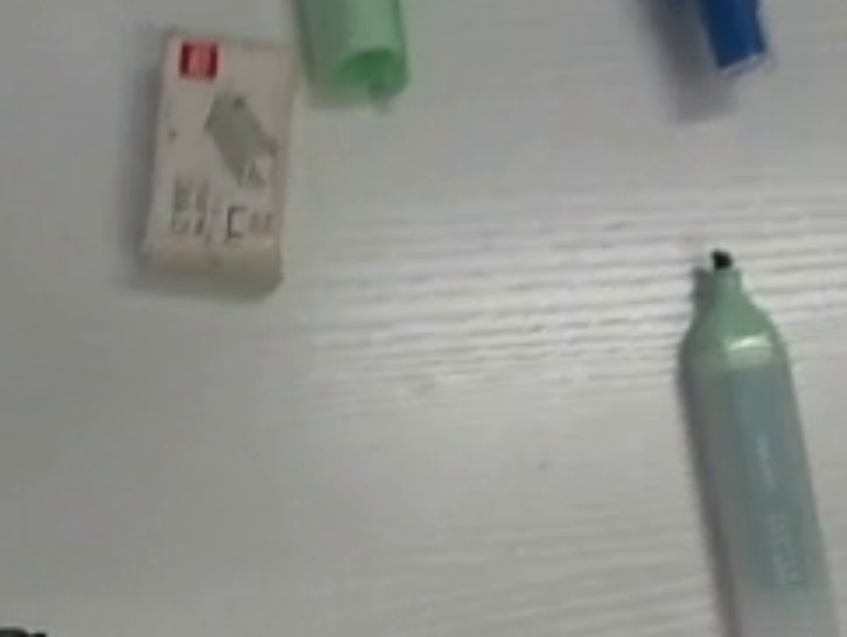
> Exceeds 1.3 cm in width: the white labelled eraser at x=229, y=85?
yes
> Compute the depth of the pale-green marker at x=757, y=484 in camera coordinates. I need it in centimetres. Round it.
Depth: 33 cm.
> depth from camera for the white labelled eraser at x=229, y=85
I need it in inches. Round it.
About 12 in.
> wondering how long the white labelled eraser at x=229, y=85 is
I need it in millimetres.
Somewhere around 54 mm.
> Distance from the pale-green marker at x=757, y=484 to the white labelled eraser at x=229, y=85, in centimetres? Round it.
Estimated: 15 cm.
